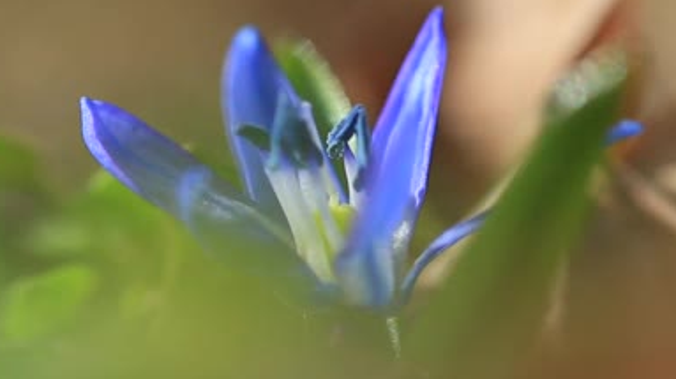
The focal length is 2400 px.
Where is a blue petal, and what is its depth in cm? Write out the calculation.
Pixel: (396, 170)
Edges: (360, 300), (438, 7)
Size in the image = √((438 − 360)² + (300 − 7)²) = 303 px
True size ≈ 1.5 cm
Depth = focal length × true size / size in the image = 2400 × 1.5 / 303 = 11.9 cm
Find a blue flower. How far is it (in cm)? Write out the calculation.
Pixel: (299, 173)
Edges: (87, 147), (638, 131)
Size in the image = √((638 − 87)² + (147 − 131)²) = 551 px
True size ≈ 2.8 cm
Depth = focal length × true size / size in the image = 2400 × 2.8 / 551 = 12.2 cm
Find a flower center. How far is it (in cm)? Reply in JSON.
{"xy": [313, 178], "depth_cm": 12.2}
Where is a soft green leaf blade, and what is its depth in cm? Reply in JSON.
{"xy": [519, 251], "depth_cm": 11.7}
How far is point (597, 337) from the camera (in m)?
0.133
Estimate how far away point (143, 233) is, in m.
0.143
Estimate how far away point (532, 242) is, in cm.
11.7
